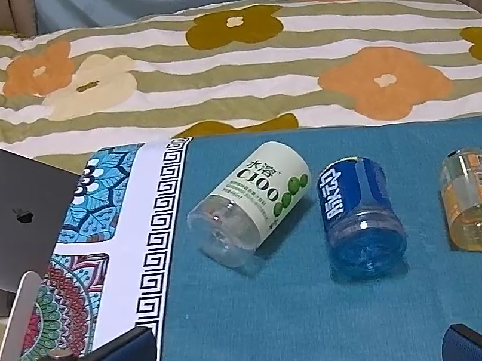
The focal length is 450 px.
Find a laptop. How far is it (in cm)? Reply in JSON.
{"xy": [14, 214], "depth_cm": 62.4}
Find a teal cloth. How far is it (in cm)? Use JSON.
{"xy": [286, 360], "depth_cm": 32.9}
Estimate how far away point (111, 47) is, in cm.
107.0
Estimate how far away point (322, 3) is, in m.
1.168
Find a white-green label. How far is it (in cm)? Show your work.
Pixel: (270, 182)
Edges: (242, 162), (290, 209)
Size in the image = √((290 - 242)² + (209 - 162)²) = 67 px
Actual size ≈ 5.9 cm
Distance from the camera = focal length · actual size / size in the image = 450 · 5.9 / 67 = 39.6 cm
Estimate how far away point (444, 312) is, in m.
0.347
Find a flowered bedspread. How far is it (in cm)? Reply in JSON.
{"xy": [319, 58], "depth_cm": 99.1}
